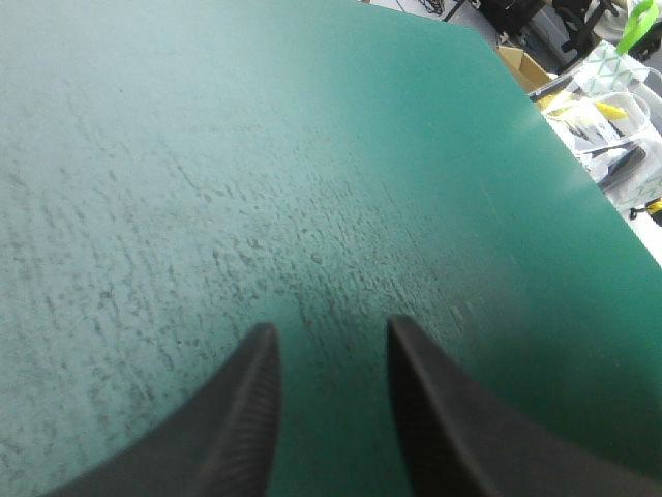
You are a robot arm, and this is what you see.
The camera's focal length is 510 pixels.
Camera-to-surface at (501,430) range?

approximately 2.9 inches

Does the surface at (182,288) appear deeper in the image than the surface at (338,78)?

no

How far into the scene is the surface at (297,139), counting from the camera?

approximately 17.7 inches

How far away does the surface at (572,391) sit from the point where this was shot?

approximately 18.1 inches

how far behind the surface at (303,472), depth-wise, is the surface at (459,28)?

approximately 23.8 inches

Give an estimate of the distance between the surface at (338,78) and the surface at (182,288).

approximately 13.0 inches

